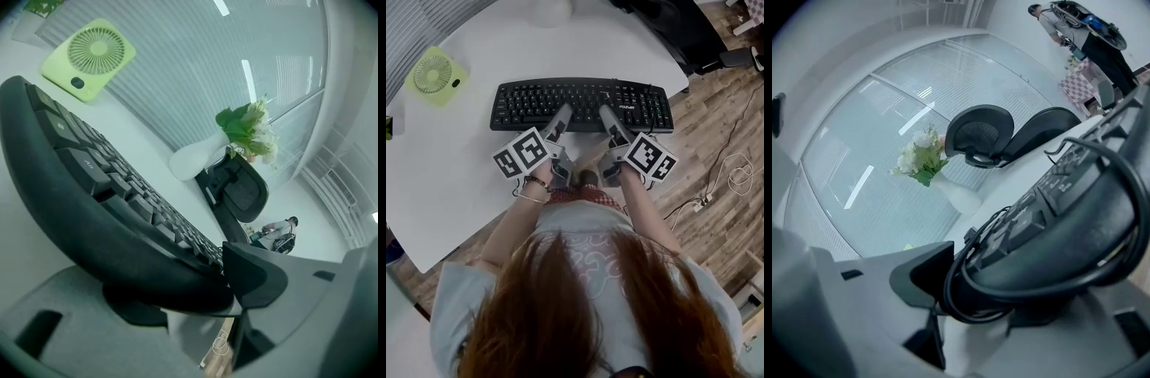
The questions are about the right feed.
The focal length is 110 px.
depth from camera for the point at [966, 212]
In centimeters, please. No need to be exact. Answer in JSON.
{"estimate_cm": 40}
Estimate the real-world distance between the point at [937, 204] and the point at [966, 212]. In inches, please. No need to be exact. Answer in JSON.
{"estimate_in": 11}
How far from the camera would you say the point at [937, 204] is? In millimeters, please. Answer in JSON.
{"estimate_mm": 647}
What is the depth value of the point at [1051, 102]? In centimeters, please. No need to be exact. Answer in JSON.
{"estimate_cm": 83}
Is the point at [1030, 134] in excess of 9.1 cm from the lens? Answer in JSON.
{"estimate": true}
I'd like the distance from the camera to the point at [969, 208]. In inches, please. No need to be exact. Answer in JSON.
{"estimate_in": 15}
